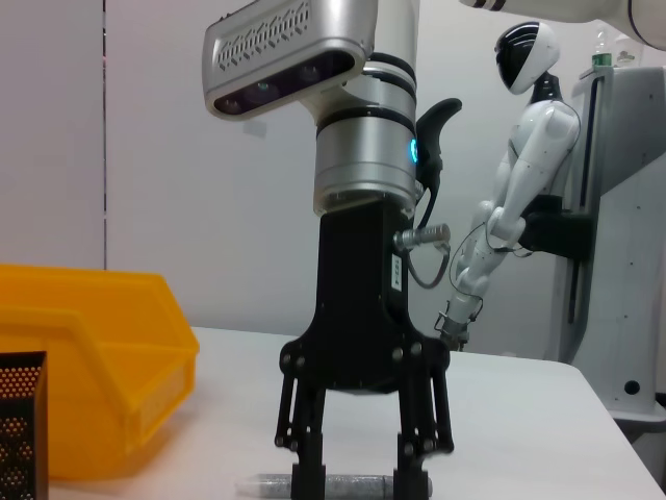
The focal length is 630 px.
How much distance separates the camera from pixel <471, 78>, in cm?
241.9 cm
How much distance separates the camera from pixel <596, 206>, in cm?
183.2 cm
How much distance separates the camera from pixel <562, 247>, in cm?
187.3 cm
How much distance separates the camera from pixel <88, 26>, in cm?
80.7 cm
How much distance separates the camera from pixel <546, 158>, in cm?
176.4 cm
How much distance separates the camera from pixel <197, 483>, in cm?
43.3 cm
